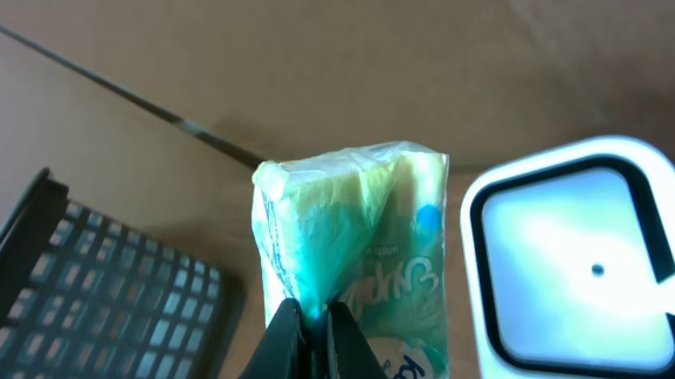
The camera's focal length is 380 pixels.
Is the spot at (433,56) farther from the camera than the spot at (217,311)?
no
Tell me how far into the scene the spot at (438,172) sits, measured from the camera. A rough figure will do. Say it as you would aloud.
four inches
Which one is deeper in the image, the spot at (633,11) or the spot at (125,150)?
the spot at (125,150)
